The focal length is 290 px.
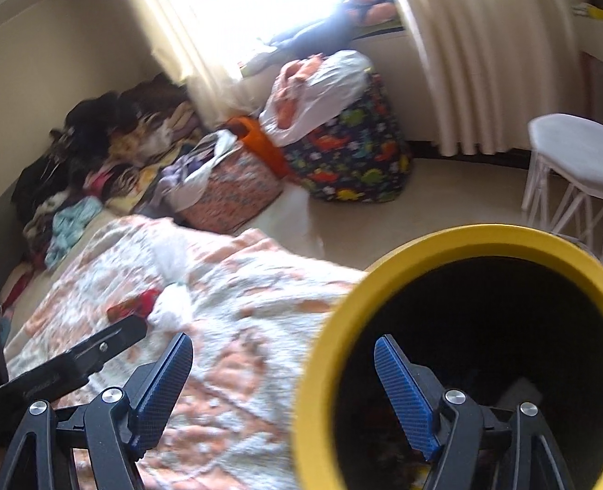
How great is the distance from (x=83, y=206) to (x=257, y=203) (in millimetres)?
971

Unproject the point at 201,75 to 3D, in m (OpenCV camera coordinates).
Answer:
(-0.562, -1.001, 1.371)

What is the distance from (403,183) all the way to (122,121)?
1.53 meters

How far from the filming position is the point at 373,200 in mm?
1151

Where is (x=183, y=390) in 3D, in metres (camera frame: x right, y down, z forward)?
(-0.109, 0.135, 0.224)

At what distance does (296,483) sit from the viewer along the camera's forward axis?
0.507 feet

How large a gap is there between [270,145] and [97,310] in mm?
1372

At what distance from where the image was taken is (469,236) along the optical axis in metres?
0.21

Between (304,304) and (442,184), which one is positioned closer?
(304,304)

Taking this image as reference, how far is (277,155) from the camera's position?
160.4cm

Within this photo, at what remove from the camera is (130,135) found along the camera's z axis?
135.6 centimetres

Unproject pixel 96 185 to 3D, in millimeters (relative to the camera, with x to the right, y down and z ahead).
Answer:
(-1200, -376, 1334)

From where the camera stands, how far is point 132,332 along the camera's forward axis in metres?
0.16

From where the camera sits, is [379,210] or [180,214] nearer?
[379,210]

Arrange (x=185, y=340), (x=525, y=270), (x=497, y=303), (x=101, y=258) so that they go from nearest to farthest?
(x=185, y=340)
(x=525, y=270)
(x=497, y=303)
(x=101, y=258)

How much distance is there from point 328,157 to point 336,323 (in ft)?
3.07

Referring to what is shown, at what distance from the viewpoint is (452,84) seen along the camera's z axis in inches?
32.14

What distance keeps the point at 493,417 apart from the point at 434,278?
0.552 ft

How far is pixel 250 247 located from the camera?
0.37 metres

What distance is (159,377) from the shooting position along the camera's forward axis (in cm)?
8.3

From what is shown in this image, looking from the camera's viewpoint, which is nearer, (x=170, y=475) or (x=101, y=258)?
(x=170, y=475)

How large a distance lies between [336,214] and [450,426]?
1175 millimetres

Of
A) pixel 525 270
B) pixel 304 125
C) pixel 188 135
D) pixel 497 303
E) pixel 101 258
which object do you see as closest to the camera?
pixel 525 270
